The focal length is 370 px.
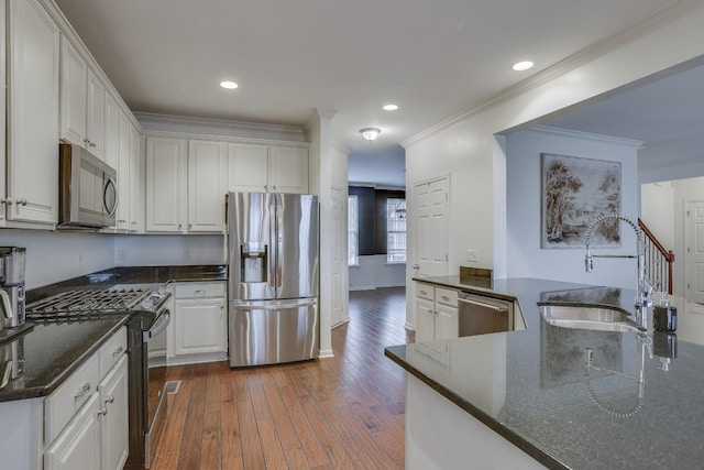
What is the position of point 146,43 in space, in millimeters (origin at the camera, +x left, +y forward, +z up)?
(1405, 2529, 1311)

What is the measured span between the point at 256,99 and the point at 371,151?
2510mm

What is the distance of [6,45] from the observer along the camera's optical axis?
142 centimetres

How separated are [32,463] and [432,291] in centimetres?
310

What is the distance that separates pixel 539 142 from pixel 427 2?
284 cm

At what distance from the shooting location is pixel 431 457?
1105mm

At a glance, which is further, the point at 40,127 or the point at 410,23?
the point at 410,23

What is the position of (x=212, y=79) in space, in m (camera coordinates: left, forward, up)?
(1.18, 3.12, 1.31)

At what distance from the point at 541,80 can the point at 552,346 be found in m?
2.44

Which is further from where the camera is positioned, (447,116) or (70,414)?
(447,116)

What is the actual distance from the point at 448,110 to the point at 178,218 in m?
3.06

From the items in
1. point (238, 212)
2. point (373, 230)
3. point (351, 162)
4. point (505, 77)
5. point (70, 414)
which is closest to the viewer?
point (70, 414)

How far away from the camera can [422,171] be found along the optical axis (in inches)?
186

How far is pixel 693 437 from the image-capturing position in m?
0.71

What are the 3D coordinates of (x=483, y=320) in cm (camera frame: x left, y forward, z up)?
(-103, 290, -67)

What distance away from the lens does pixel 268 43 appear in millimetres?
2533

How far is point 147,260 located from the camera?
4137 millimetres

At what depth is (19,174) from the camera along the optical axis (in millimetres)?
1476

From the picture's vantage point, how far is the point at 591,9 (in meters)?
2.11

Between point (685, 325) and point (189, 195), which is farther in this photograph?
point (189, 195)

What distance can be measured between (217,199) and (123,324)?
7.85 feet

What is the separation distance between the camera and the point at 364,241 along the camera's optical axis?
9055 millimetres

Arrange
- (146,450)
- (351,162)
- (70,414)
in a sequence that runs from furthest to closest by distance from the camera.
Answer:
(351,162)
(146,450)
(70,414)
